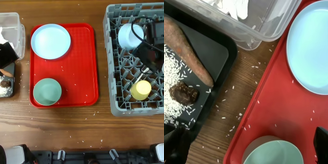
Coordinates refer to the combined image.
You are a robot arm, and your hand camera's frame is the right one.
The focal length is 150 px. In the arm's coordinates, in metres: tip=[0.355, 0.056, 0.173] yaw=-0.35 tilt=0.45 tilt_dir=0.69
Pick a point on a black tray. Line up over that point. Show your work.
Black tray: at (222, 45)
Going straight down, the gripper lands at: (227, 93)
Error right in the picture ≈ -0.009 m
Error up in the picture ≈ 0.086 m
Picture right, in the arm's axes = (cos(yaw), sin(yaw)) = (cos(-0.35), sin(-0.35)) = (0.939, -0.343)
Picture up, in the arm's axes = (-sin(yaw), cos(yaw)) = (0.343, 0.939)
Move = error right × picture right + error up × picture up = -0.009 × (0.939, -0.343) + 0.086 × (0.343, 0.939) = (0.021, 0.084) m
Goal = tip + move = (0.355, 0.056) + (0.021, 0.084) = (0.376, 0.140) m
Length of the move = √(0.021² + 0.084²) = 0.087 m
Lined up before the move (within 0.02 m)? 0.087 ≥ 0.02, so no
